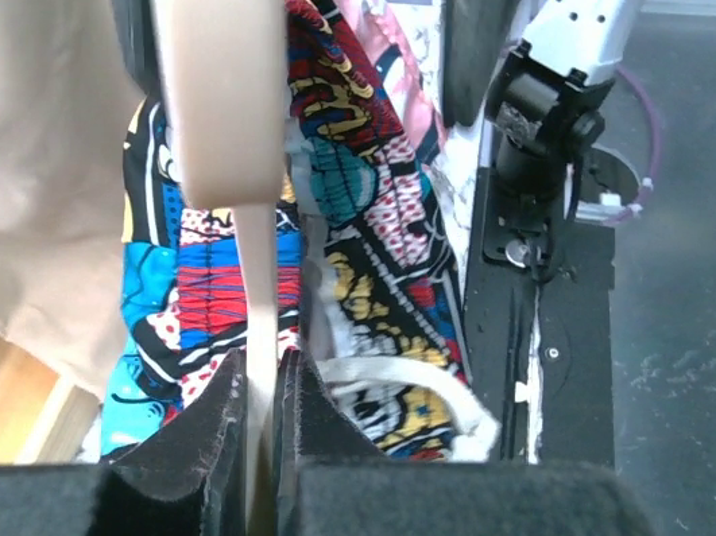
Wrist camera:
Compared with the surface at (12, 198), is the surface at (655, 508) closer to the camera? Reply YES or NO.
NO
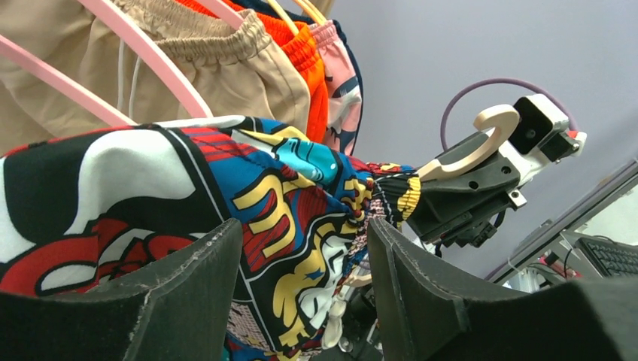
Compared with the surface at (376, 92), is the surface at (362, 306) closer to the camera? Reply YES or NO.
YES
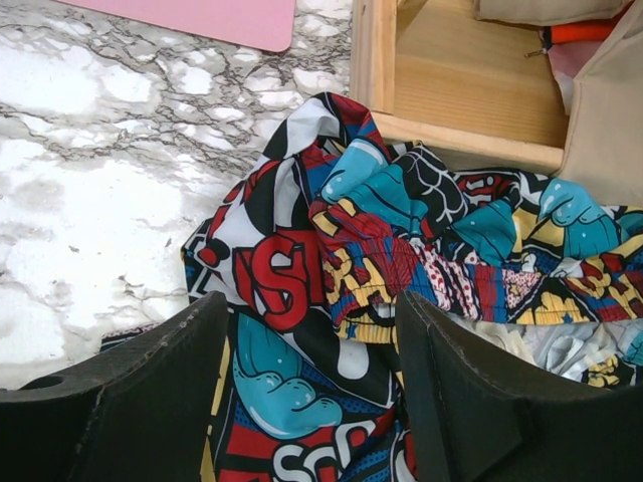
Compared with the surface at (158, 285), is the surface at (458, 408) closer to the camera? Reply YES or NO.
YES
